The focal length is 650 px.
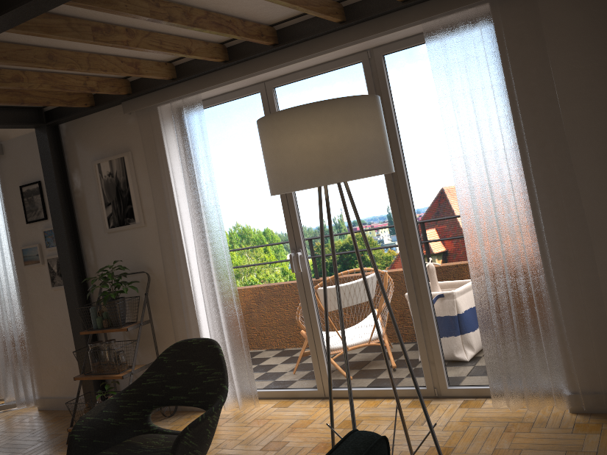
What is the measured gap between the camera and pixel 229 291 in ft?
15.1

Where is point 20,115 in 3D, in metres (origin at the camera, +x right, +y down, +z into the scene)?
(-2.19, -0.86, 4.93)

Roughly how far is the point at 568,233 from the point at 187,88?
2597mm

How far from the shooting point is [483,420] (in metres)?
3.75

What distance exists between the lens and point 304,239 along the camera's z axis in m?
4.54

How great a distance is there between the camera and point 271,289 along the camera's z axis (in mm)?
4724

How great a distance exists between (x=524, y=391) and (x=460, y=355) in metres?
0.51

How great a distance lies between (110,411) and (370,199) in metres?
2.05

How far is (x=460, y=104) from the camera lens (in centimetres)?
361

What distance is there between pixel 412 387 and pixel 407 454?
86 centimetres

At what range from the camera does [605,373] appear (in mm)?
3440

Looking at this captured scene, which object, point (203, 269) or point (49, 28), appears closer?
point (49, 28)

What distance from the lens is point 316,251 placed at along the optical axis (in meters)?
4.51

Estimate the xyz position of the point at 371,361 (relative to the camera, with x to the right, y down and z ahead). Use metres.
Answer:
(0.45, 0.88, 4.42)

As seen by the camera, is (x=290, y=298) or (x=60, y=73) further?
(x=290, y=298)

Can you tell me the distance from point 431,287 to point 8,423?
378cm

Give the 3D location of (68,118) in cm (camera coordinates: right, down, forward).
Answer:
(-184, -85, 498)

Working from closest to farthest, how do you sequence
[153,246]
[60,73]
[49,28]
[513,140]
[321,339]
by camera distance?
1. [49,28]
2. [513,140]
3. [60,73]
4. [321,339]
5. [153,246]

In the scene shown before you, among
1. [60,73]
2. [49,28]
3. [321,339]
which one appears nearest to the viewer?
[49,28]

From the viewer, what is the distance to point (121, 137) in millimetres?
4919

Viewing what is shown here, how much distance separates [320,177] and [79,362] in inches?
148

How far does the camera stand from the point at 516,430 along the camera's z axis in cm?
353

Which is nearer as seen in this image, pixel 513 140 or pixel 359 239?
pixel 513 140
